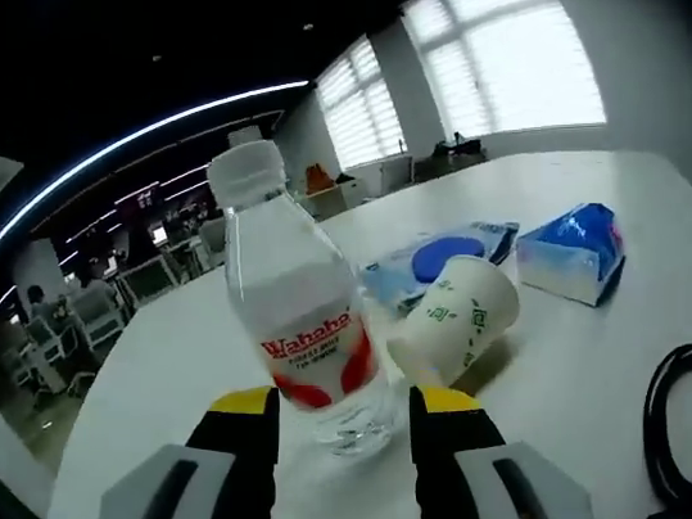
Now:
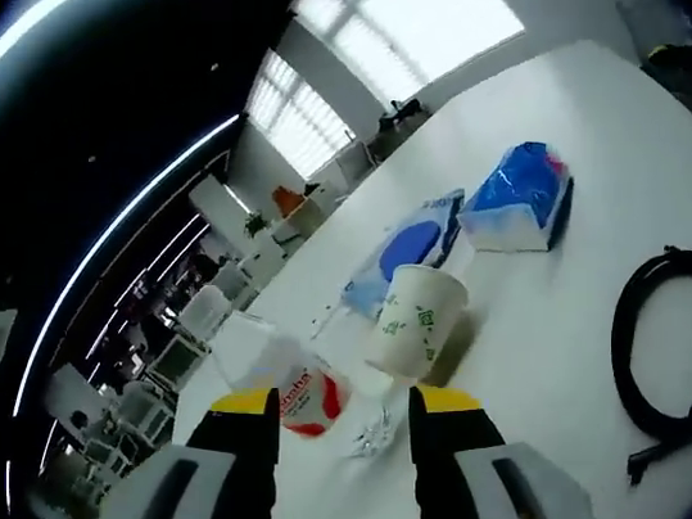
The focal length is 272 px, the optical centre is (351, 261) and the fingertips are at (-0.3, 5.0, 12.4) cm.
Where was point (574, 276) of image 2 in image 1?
[617, 337]
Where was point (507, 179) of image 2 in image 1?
[577, 224]
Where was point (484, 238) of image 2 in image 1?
[536, 272]
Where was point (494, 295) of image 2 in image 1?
[535, 329]
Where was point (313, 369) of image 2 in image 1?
[353, 314]
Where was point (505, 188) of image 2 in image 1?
[573, 232]
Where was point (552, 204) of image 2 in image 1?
[610, 267]
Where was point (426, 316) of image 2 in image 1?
[479, 316]
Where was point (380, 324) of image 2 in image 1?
[422, 307]
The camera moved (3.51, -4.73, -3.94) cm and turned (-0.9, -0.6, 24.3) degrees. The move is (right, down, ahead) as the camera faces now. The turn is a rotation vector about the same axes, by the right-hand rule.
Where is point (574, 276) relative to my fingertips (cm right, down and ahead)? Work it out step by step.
Same point in image 1: (617, 337)
Lens distortion: too large to triangulate
Depth by eye ≈ 16.9 cm
Right of the camera ≈ 18.5 cm
Down from the camera ≈ 1.2 cm
Offset = (right, down, depth) − fingertips = (18.5, 1.2, 16.9) − (-0.3, 5.0, 12.4) = (18.8, -3.8, 4.5) cm
If I closed now, would that point be between the fingertips? no
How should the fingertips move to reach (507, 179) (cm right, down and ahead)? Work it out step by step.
Same point in image 1: (577, 224)
Lens distortion: too large to triangulate
Depth by eye ≈ 22.6 cm
Right of the camera ≈ 15.3 cm
Down from the camera ≈ -8.1 cm
Offset = (right, down, depth) − fingertips = (15.3, -8.1, 22.6) − (-0.3, 5.0, 12.4) = (15.6, -13.1, 10.2) cm
If I closed now, would that point be between the fingertips? no
